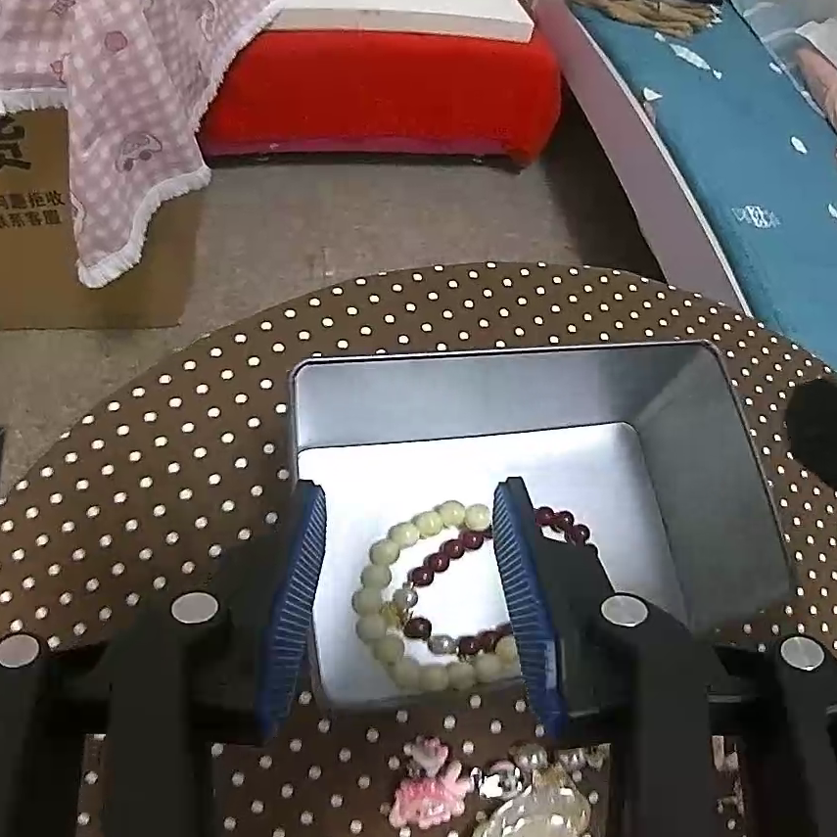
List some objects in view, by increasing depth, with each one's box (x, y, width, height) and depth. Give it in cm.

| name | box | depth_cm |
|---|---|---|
| pink flower charm | [389, 762, 83, 68] | 15.4 |
| dark red bead bracelet | [403, 507, 188, 152] | 22.0 |
| silver metal tray | [291, 342, 502, 364] | 24.3 |
| red stool | [199, 29, 363, 134] | 112.8 |

